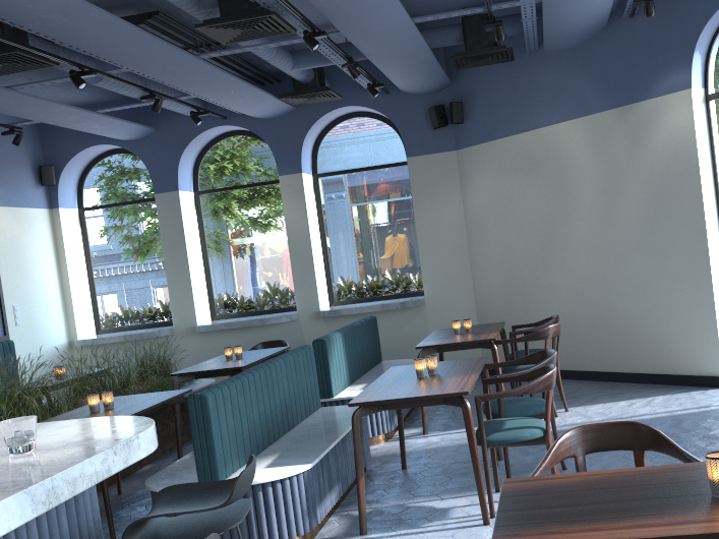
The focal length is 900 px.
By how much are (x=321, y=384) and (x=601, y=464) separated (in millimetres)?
2496

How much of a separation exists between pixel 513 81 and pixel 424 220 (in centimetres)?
198

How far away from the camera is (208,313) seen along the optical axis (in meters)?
11.8

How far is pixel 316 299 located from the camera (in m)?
11.1

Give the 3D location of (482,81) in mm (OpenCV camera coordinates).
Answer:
(1382, -2104, 10105)

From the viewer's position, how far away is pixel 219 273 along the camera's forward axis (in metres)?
11.8

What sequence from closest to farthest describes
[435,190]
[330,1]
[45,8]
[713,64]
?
[45,8]
[330,1]
[713,64]
[435,190]

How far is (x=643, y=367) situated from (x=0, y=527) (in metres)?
7.41

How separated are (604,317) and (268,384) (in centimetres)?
436

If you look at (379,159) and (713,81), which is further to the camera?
(379,159)

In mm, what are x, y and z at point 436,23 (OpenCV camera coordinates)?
(815, -2577, 9506)

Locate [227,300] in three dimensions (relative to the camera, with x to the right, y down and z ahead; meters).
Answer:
(-1.71, 0.40, 11.82)

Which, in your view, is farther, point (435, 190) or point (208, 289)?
point (208, 289)

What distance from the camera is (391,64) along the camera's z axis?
8.80m

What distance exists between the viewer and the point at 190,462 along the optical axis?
5.61 m

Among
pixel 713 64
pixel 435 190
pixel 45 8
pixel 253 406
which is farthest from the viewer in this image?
pixel 435 190

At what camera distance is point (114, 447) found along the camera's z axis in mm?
2735

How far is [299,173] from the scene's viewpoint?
434 inches

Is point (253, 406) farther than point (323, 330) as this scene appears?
No

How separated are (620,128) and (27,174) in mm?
7112

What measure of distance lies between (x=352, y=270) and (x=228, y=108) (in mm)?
2496

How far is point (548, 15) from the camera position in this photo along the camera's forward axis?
305 inches

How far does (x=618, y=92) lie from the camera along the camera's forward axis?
851 centimetres
